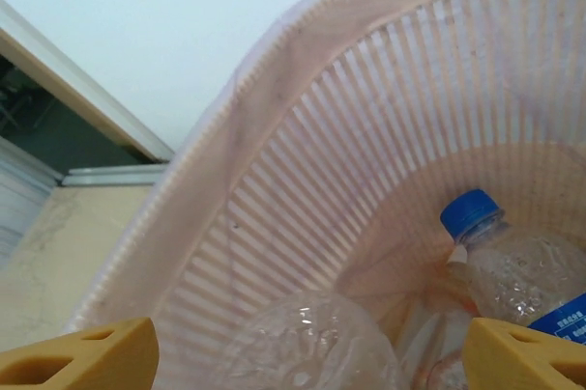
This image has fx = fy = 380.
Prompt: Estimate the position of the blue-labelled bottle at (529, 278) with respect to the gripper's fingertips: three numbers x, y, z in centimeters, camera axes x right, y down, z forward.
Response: [10.8, 0.5, 9.0]

